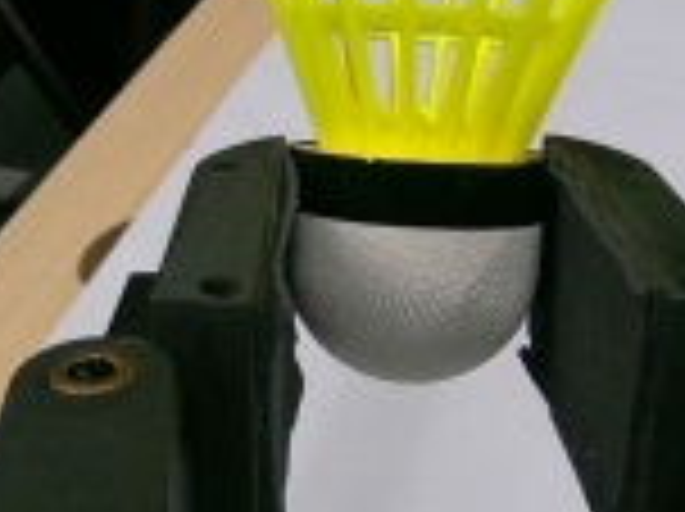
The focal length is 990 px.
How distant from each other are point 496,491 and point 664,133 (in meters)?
0.179

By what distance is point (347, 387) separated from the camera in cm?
35.8

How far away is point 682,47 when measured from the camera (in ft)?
1.467

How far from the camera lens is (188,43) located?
590 millimetres

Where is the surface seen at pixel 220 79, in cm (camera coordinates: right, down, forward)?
(-6.9, -10.0, 55.2)

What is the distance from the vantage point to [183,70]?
22.44 inches

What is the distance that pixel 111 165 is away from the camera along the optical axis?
52.0 centimetres

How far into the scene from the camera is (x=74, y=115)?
1.407m

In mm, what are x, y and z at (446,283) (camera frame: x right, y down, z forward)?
(9, 2, 89)

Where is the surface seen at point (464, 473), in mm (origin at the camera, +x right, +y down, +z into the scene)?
(40, 70, 322)

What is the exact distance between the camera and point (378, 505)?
0.322 meters

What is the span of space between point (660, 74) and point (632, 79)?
12 millimetres

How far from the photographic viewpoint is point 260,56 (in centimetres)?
51.4

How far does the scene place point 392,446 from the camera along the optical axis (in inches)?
13.23
